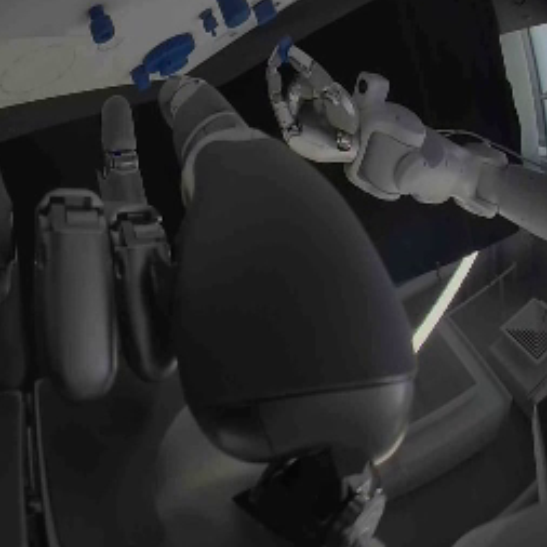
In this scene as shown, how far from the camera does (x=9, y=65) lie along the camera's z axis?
12.6 cm

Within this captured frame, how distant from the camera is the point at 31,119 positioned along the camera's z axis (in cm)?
25.0

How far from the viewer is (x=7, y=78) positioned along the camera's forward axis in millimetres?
138

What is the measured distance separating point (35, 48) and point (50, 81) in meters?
0.071

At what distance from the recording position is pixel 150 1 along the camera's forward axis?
14.7cm

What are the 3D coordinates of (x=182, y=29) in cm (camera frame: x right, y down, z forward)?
(-9.1, -21.4, 26.0)

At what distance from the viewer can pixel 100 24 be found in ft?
0.386

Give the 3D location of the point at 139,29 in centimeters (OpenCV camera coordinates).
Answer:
(-11.5, -17.6, 20.3)

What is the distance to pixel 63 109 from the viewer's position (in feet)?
0.948

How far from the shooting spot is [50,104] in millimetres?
249

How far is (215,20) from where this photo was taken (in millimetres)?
259

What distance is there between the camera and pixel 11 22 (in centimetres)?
7.7

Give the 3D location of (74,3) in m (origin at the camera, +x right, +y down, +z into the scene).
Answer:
(-0.101, -0.113, 0.099)
